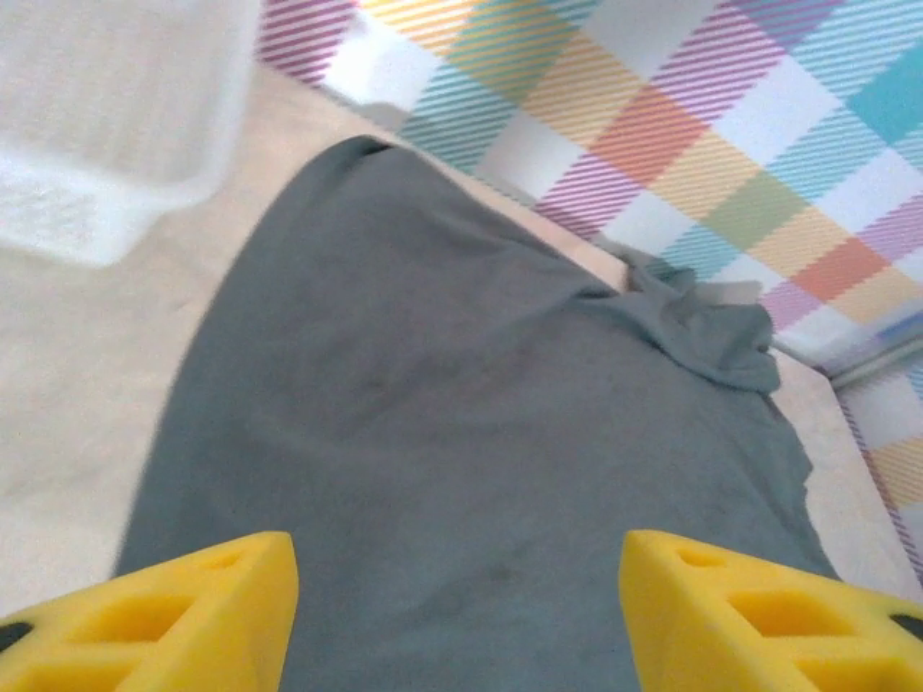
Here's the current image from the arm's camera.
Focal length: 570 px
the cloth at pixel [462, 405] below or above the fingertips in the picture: above
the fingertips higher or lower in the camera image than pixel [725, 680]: higher
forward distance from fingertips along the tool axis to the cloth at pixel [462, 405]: 0.278 metres
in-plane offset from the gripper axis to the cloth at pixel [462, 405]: right 0.006 metres and down 0.142 metres
